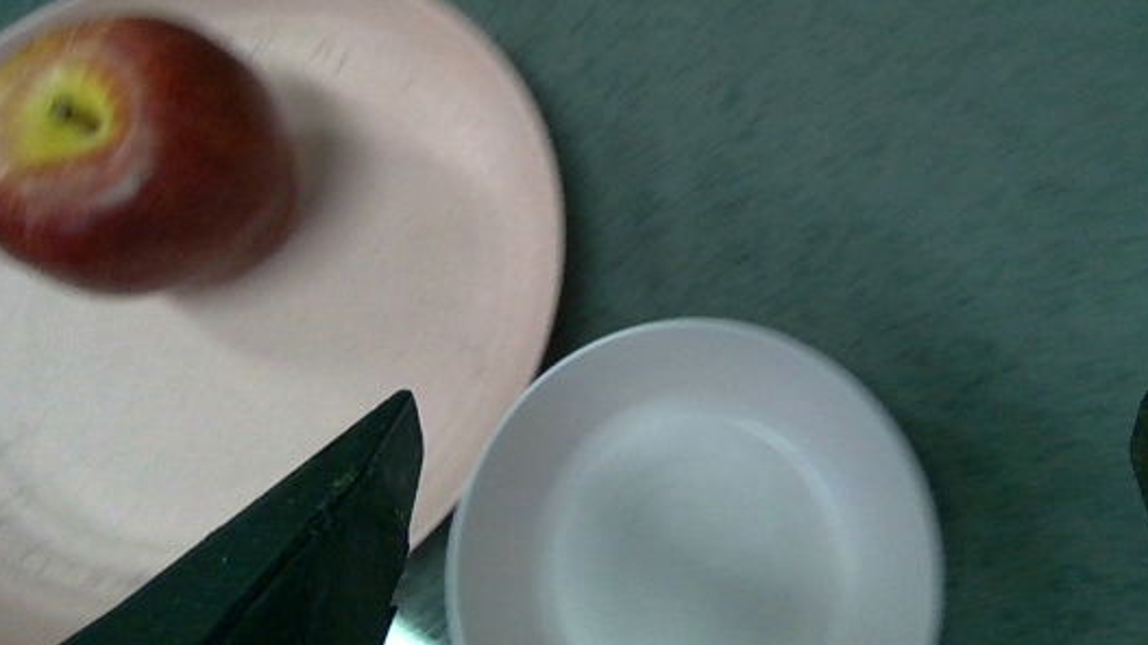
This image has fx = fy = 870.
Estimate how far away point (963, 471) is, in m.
0.27
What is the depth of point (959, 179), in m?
0.30
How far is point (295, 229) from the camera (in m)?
0.30
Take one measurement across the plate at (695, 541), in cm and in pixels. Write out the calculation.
Actual span ~ 12.1 cm
Edges: (456, 525), (935, 525)
Span in the image = 935 - 456 = 479 px
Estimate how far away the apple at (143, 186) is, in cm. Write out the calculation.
Actual span ~ 7.6 cm
Edges: (143, 18), (143, 290)
Span in the image = 290 - 18 = 272 px
Distance from the camera = focal length * actual span / span in the image = 870 * 7.6 / 272 = 24.3 cm
